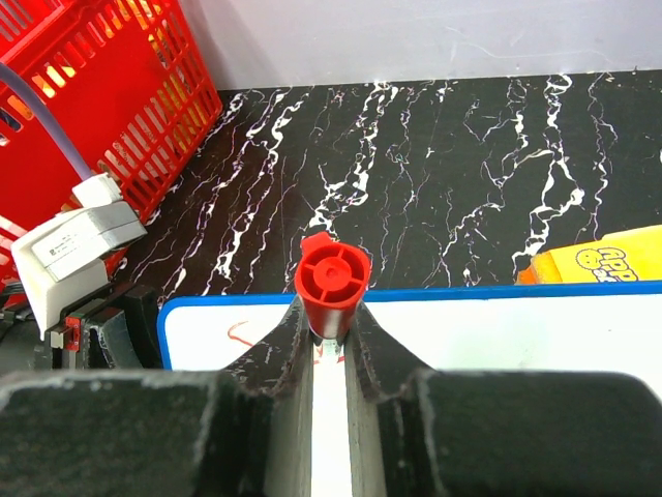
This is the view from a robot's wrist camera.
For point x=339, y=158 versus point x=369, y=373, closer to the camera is point x=369, y=373.
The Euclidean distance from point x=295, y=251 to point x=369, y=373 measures 0.372 m.
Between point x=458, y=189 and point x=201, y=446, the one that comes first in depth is point x=201, y=446.
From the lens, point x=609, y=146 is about 0.403 m away.
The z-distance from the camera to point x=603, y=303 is 0.180 m.
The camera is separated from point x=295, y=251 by 0.445 m.
